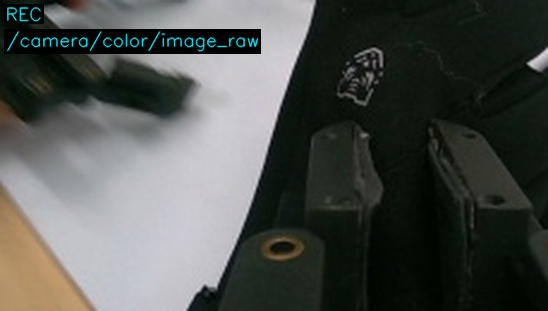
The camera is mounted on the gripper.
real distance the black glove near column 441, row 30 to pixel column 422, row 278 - 0.062 metres
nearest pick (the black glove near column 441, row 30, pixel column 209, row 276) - The black glove near column 441, row 30
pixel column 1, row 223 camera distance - 0.264 metres
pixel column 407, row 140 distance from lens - 0.104 metres
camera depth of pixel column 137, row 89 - 0.240 metres
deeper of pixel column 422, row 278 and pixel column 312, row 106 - Pixel column 312, row 106
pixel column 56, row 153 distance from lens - 0.276 metres
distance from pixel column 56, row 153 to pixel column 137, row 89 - 0.066 metres
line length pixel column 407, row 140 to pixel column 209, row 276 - 0.133 metres
